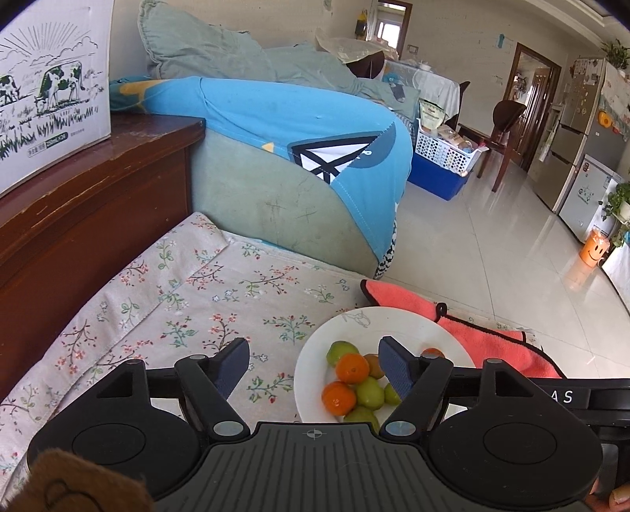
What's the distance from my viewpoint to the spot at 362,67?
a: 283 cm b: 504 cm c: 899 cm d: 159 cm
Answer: d
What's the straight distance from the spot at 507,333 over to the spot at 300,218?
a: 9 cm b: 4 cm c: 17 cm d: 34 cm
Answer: d
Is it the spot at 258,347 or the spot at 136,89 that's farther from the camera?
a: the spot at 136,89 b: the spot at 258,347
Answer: a
